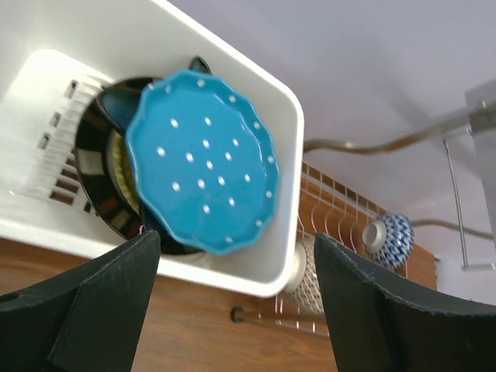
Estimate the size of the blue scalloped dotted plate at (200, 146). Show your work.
Physical size ≈ 19.1 cm
Opposite edges: (180, 70), (226, 252)
Size in pixels = sqrt((226 - 180)^2 + (252 - 70)^2) = 188 px
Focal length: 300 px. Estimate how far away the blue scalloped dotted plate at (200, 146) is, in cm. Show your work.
Distance = focal length * physical size / size in pixels = 300 * 19.1 / 188 = 30.5 cm
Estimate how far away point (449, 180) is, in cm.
58.7
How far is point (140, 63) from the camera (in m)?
0.390
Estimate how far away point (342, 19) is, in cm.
35.0
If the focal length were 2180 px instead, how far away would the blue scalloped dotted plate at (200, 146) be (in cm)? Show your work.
Distance = focal length * physical size / size in pixels = 2180 * 19.1 / 188 = 221.5 cm
